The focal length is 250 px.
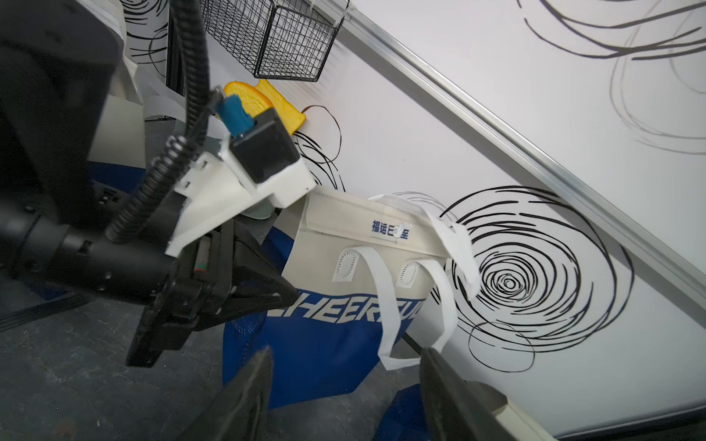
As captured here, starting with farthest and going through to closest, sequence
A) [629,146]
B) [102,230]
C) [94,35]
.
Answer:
[629,146] → [102,230] → [94,35]

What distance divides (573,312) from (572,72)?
1.197 feet

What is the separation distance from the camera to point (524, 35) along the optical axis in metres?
0.34

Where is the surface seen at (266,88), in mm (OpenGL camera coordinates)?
(-162, 248, -501)

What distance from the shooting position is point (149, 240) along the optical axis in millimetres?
137

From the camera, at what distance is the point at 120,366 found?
1.025ft

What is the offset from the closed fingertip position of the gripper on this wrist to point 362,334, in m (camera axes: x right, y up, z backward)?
(0.017, -0.067, -0.174)

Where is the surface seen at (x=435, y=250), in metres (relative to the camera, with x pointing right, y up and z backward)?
(0.096, -0.031, -0.265)

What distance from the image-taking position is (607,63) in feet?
1.02

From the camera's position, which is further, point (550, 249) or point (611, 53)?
point (550, 249)

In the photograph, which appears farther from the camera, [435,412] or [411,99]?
[411,99]

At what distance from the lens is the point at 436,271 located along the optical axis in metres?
0.25

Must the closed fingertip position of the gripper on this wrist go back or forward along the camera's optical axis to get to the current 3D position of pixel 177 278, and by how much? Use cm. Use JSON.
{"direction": "forward", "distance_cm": 2.7}

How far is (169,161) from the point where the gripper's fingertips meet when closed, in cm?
10.3

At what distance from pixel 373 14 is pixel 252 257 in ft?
1.43

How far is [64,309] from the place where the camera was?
32.0 centimetres

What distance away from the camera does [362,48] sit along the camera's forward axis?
0.45 meters

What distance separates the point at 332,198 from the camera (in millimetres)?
208

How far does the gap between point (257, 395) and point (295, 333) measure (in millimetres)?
170

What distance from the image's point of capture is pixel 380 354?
22.2 centimetres

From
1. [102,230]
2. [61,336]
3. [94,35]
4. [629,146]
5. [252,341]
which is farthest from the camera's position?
[629,146]

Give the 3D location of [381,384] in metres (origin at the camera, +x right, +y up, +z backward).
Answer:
(0.068, -0.294, -0.469)

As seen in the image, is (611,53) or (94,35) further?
(611,53)

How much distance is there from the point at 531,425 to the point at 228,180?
12.84 inches

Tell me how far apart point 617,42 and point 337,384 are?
51.7cm

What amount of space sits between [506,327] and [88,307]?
0.70m

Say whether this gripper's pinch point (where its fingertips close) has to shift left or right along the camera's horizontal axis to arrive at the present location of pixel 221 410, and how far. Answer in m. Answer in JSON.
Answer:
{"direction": "left", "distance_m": 0.033}
